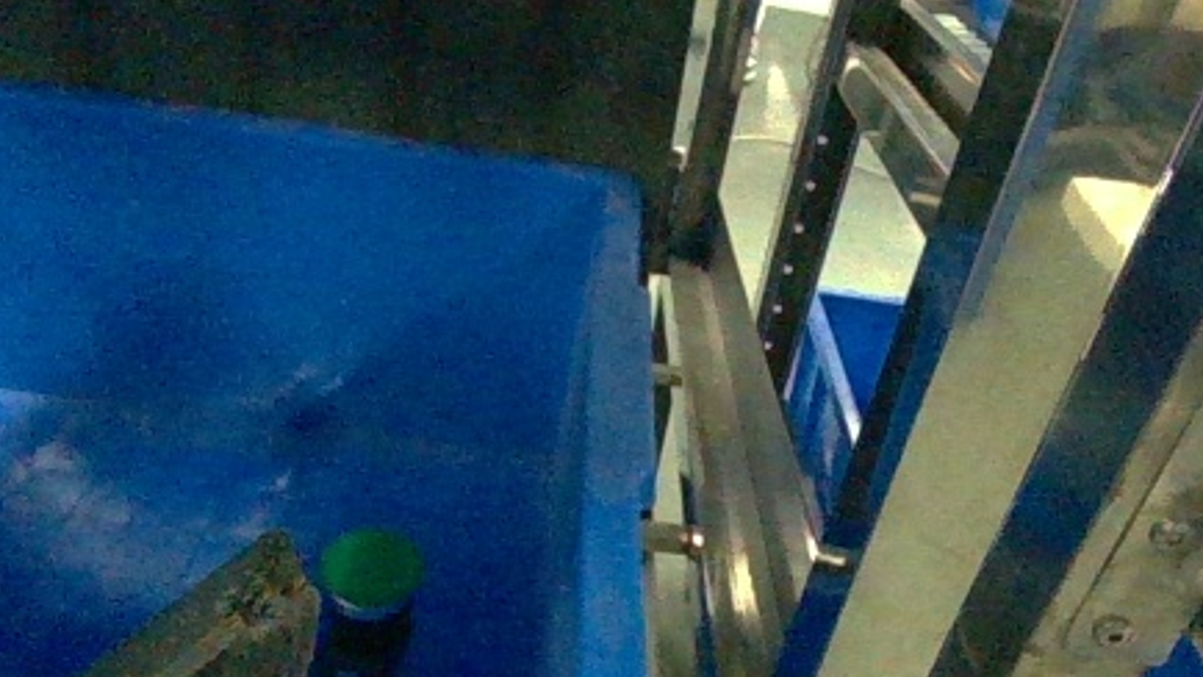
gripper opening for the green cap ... 3.7 cm.
